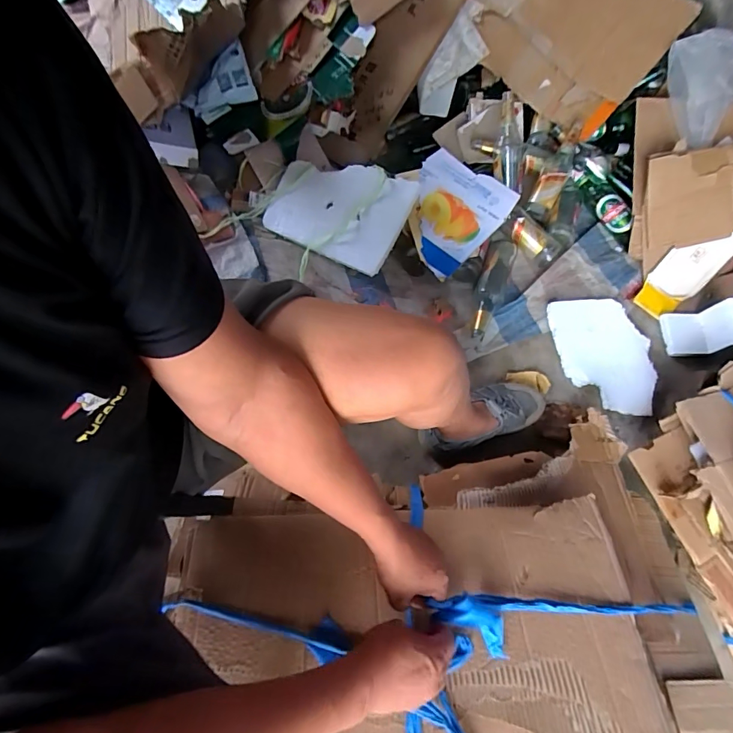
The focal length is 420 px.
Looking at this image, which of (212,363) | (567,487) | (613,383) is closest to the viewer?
(212,363)

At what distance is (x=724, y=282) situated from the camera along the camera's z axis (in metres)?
1.060

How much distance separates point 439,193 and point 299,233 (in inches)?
14.66

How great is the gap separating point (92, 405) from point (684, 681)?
2.684 ft

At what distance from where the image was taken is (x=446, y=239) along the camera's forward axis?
1.006 metres

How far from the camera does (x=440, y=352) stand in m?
0.387

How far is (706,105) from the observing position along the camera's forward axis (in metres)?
1.012

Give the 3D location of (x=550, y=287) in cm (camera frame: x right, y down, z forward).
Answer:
(45.0, -19.4, 102.3)

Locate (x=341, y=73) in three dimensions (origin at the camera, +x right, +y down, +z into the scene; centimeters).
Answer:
(-7.2, -83.1, 119.1)

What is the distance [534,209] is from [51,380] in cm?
114.3

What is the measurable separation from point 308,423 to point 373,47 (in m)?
1.261

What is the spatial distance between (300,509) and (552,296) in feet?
2.510

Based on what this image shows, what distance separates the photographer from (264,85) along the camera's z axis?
1.312 meters

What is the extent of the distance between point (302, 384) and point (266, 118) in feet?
3.817

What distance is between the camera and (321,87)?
1242 millimetres

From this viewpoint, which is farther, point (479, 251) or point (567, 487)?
point (479, 251)

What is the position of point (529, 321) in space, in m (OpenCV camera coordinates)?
(0.388, -0.106, 0.996)

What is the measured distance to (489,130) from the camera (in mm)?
1083

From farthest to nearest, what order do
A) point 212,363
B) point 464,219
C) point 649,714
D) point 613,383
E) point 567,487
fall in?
point 464,219 > point 613,383 > point 567,487 > point 649,714 > point 212,363

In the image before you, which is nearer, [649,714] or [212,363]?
[212,363]

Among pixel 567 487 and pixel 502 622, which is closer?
pixel 502 622

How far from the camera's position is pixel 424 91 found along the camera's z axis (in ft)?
3.864

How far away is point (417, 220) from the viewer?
1.024 meters
